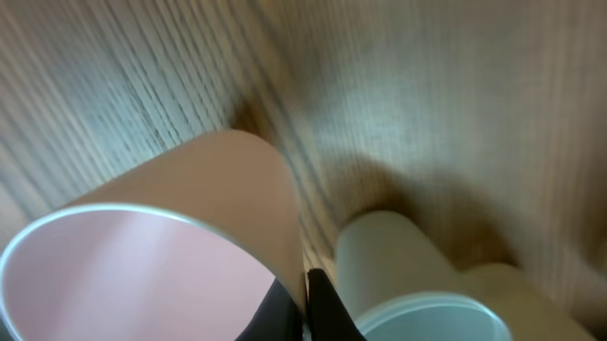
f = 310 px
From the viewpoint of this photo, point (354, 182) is 19 centimetres away.
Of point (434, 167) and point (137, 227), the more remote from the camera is point (434, 167).
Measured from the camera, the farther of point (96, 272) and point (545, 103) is point (545, 103).
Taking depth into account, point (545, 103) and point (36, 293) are 24 centimetres apart.
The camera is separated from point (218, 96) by 17 centimetres.
